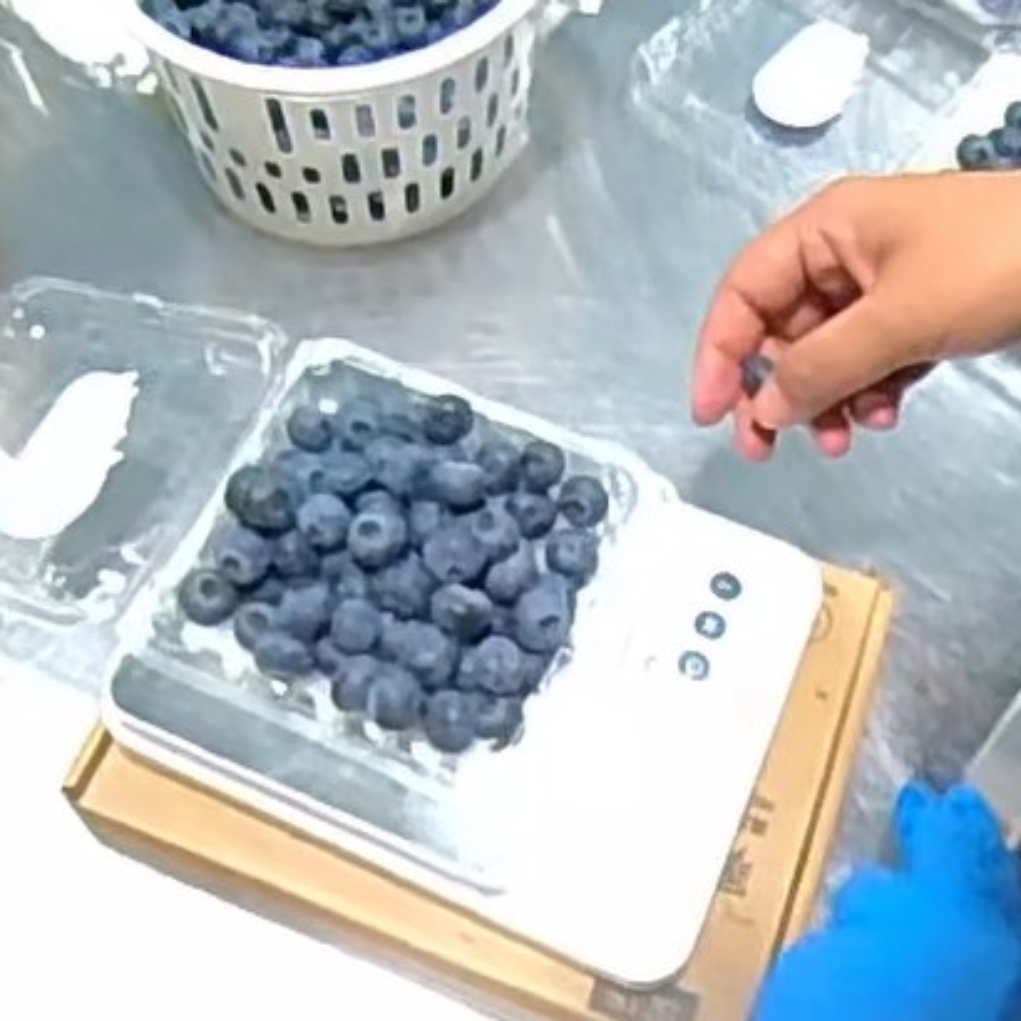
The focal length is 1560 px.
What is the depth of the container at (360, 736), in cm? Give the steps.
Edges: (452, 389), (285, 808)
True size ~ 13.3 cm
Size in pixels = sqrt((452 - 285)**2 + (808 - 389)**2) = 451 px
Distance from the camera = focal length * true size / size in pixels = 1560 * 13.3 / 451 = 46.0 cm
